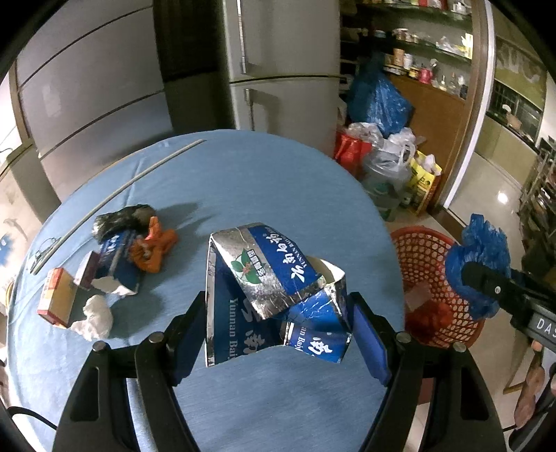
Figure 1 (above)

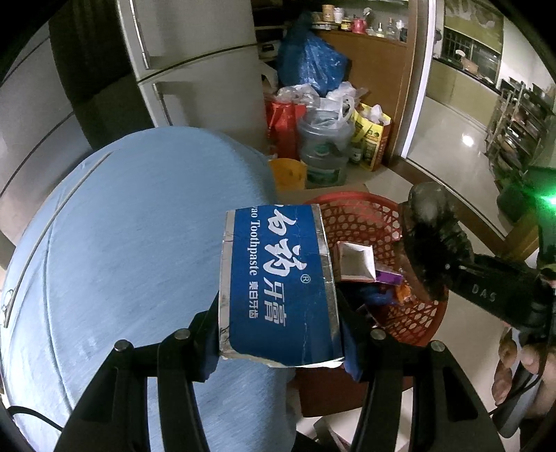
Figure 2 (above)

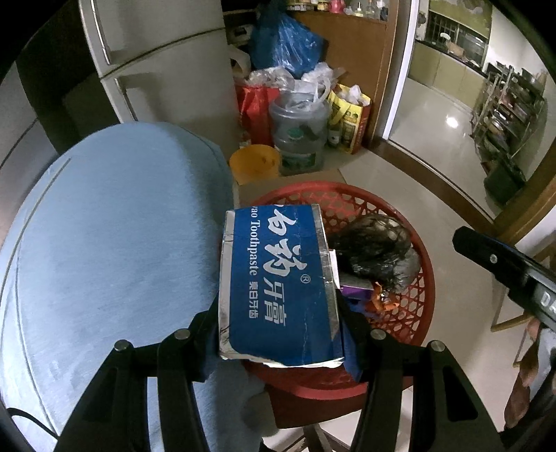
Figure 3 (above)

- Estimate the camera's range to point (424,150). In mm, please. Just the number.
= 1165
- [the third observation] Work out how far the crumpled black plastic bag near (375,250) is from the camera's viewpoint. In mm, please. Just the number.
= 202
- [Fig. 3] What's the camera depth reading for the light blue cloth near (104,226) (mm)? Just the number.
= 185
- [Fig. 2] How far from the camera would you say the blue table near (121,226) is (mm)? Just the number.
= 237
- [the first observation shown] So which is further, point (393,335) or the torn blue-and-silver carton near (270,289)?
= torn blue-and-silver carton near (270,289)
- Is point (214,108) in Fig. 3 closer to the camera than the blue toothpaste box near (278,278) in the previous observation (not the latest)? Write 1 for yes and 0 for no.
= 0
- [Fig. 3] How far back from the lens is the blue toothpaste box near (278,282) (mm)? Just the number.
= 98
